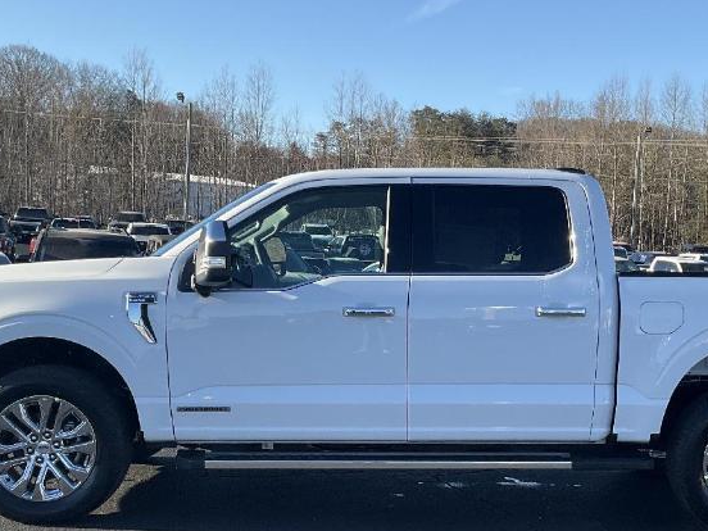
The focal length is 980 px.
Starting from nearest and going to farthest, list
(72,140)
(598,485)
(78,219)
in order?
(598,485) < (78,219) < (72,140)

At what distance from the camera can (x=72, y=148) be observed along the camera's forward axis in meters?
63.2

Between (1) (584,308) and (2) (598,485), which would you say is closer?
(1) (584,308)

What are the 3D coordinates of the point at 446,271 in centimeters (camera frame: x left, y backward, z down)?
(-54, -569, 3)

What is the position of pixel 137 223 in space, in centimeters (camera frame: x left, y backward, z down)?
(778, -3631, -148)

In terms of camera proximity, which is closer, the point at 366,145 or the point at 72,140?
the point at 366,145

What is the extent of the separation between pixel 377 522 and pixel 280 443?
0.84m

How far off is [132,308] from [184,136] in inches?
2102

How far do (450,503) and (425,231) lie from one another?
193 centimetres

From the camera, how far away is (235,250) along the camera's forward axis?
5625mm

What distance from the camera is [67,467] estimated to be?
580 cm

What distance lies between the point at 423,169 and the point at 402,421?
5.02 ft

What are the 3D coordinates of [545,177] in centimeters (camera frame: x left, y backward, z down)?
(-116, -588, -53)

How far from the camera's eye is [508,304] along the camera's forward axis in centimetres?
556

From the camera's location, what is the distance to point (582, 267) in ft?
18.5

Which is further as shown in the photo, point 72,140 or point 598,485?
point 72,140

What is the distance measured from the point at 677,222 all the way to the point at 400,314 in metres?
53.3

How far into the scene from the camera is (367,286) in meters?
5.63

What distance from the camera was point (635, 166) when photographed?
51202 mm

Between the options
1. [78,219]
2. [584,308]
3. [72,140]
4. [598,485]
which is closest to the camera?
[584,308]

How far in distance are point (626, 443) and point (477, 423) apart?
94cm

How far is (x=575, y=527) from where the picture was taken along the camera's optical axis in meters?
5.93

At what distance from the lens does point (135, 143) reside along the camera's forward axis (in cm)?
6169
